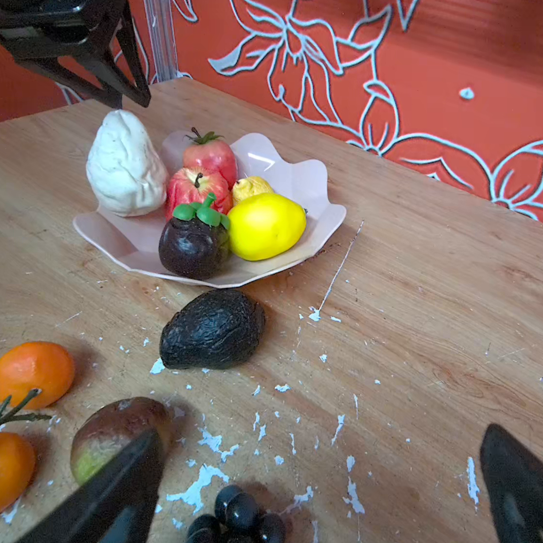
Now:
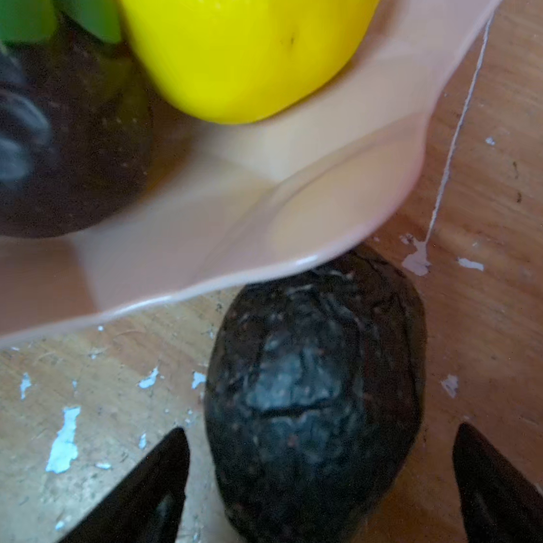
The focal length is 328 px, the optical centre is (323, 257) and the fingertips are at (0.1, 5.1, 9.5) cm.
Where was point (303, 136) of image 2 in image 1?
[273, 265]
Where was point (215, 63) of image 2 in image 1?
[252, 239]
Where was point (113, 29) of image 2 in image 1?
[227, 226]
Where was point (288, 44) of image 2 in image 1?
[275, 236]
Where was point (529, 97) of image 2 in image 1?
[363, 269]
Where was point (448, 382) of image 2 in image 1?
[322, 356]
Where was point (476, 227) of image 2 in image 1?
[339, 307]
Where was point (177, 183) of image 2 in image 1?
[227, 274]
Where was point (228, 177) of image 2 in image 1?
[243, 274]
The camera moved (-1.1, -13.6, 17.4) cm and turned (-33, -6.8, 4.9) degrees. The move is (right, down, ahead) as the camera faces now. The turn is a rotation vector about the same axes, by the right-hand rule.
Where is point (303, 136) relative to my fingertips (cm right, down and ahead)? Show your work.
In image 1: (273, 265)
Lens distortion: small, but non-square pixels can throw off triangulation
Estimated depth ≈ 11.3 cm
Right of the camera ≈ -0.7 cm
Down from the camera ≈ -3.9 cm
Offset = (right, down, depth) - fingertips = (-0.7, -3.9, 11.3) - (0.1, 5.1, 9.5) = (-0.8, -9.0, 1.8) cm
Between the fingers? no
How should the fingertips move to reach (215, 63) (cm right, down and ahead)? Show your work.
In image 1: (252, 239)
Lens distortion: small
Without the rotation = (252, 239) rotated by (33, 6.8, -4.9) degrees = (271, 27)
Parallax in x = 271 - 215 = 56 px
Pixels from centre = 271 - 323 = -52 px
Depth = (focal length * move right - pixels from centre * move ahead) / parallax = (328 * (-1.1) - (-52) * 17.4) / 56 = (-360.8 - (-904.8)) / 56 = 544 / 56 = 9.7 cm
Right of the camera ≈ -3.2 cm
Down from the camera ≈ -5.4 cm
Offset = (right, down, depth) - fingertips = (-3.2, -5.4, 9.7) - (0.1, 5.1, 9.5) = (-3.3, -10.5, 0.2) cm
Between the fingers? no
